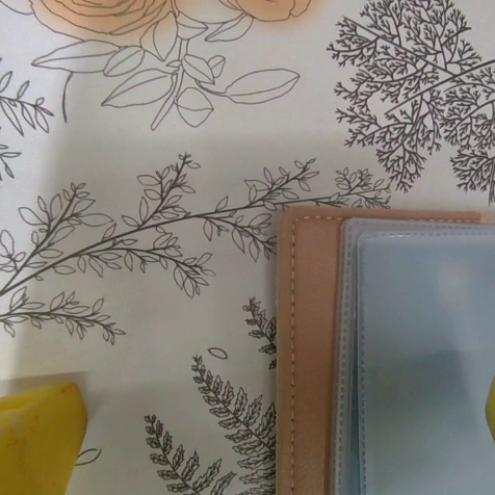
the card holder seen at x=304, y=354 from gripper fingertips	17 millimeters
